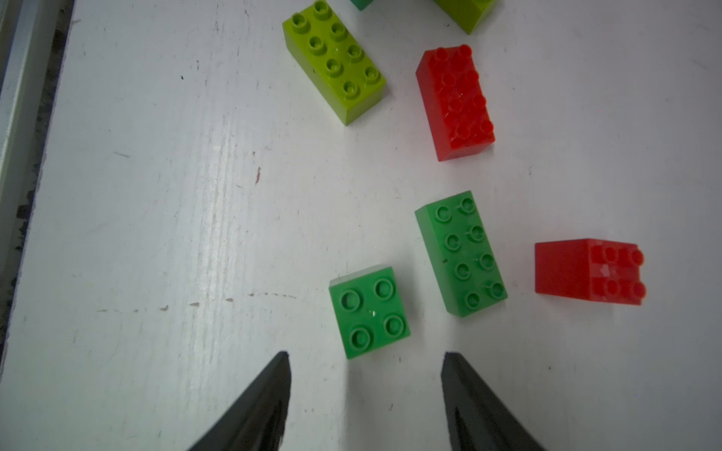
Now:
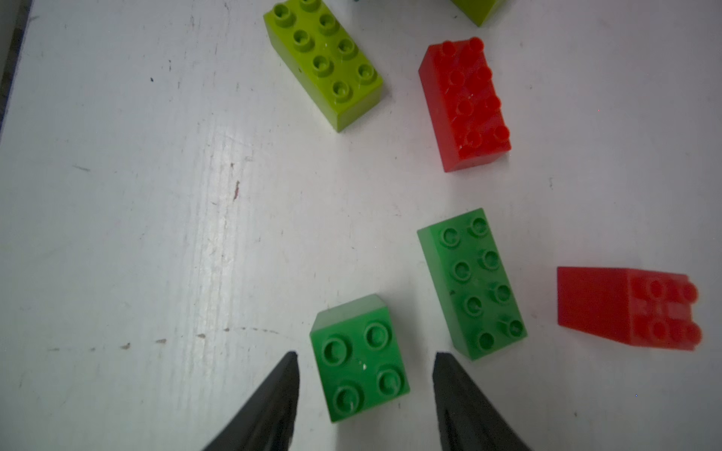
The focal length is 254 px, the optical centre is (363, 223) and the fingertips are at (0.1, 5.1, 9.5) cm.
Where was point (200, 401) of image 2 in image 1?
[229, 355]
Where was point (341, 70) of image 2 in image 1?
[350, 71]
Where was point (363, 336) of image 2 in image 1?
[372, 289]
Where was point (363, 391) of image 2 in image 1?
[373, 332]
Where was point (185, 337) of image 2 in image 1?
[215, 301]
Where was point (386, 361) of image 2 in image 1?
[391, 310]
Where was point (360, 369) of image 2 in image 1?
[370, 316]
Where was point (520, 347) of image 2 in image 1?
[502, 308]
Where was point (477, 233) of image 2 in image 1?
[466, 211]
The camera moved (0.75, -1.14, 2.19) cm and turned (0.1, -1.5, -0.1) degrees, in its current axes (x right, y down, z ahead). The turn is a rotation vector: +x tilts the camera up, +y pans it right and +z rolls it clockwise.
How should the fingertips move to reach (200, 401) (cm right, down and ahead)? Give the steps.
In image 1: (229, 355)
Lens distortion: small
Corrected for the turn = (229, 355) rotated by (-0.1, 1.5, 0.1) degrees = (237, 354)
Disparity in y = 354 - 401 = -47 px
Pixels from centre = 354 - 223 = 131 px
Depth = (focal length * move down - pixels from centre * move ahead) / disparity = (254 * (-1.14) - 131 * 2.19) / (-47) = (-289.56 - 286.89) / (-47) = -576.45 / (-47) = 12.3 cm
Right of the camera: about -8.0 cm
Down from the camera: about 8.1 cm
Offset = (right, down, depth) - fingertips = (-8.0, 8.1, 12.3) - (0.1, 5.1, 9.5) = (-8.1, 3.0, 2.8) cm
Is that point where the fingertips would close? no
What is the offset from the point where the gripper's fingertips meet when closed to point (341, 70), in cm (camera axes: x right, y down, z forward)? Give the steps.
In image 1: (350, 71)
Lens distortion: small
Corrected for the turn = (350, 71) rotated by (-0.1, 1.5, 0.1) degrees = (357, 72)
Disparity in x = 357 - 341 = 16 px
Pixels from centre = 357 - 363 = -6 px
Depth = (focal length * move right - pixels from centre * move ahead) / disparity = (254 * 0.75 - (-6) * 2.19) / 16 = (190.5 - (-13.14)) / 16 = 203.64 / 16 = 12.7 cm
Right of the camera: about -1.1 cm
Down from the camera: about -7.2 cm
Offset = (right, down, depth) - fingertips = (-1.1, -7.2, 12.7) - (0.1, 5.1, 9.5) = (-1.2, -12.3, 3.2) cm
Is that point where the fingertips would close? no
